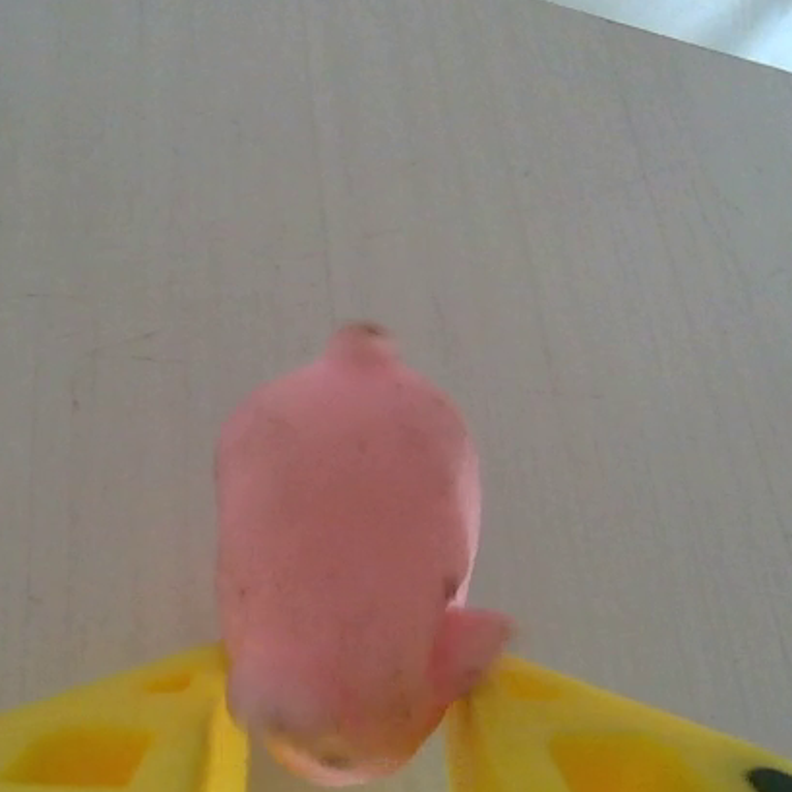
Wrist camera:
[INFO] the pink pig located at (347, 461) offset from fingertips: Left: 0.0 cm / up: 3.0 cm / forward: 0.5 cm
